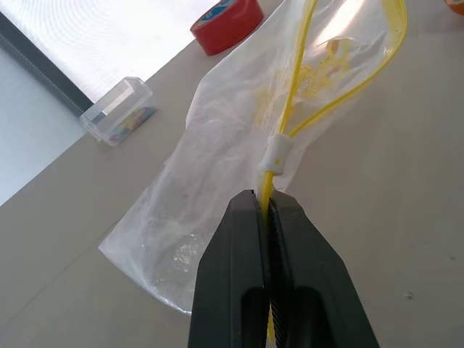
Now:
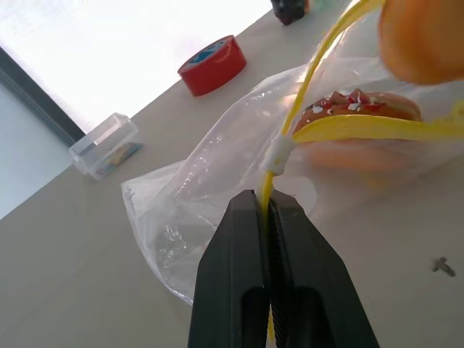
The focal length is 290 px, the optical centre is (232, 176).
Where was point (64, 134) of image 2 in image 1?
[71, 103]
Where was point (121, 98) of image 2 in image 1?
[129, 66]
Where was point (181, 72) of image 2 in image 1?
[194, 29]
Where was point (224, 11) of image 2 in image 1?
out of view
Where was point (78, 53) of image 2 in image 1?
[82, 17]
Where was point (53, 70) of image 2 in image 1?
[57, 37]
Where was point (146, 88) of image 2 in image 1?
[155, 53]
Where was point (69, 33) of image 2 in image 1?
out of view
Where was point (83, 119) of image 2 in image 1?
[91, 88]
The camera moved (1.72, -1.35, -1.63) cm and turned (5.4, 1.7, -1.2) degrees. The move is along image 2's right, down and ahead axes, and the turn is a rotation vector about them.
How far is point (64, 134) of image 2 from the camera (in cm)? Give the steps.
Match in image 1: (71, 103)
Lens distortion: small
With the camera's turn undone = (71, 103) rotated by (-5.4, -1.7, 1.2) degrees = (64, 127)
Disparity in y = 127 - 134 = -7 px, too small to triangulate
Depth ~ 82.4 cm
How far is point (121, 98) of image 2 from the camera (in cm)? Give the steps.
Match in image 1: (129, 66)
Lens distortion: small
With the camera's turn undone = (129, 66) rotated by (-5.4, -1.7, 1.2) degrees = (125, 93)
Disparity in y = 93 - 98 = -5 px, too small to triangulate
Depth ~ 85.8 cm
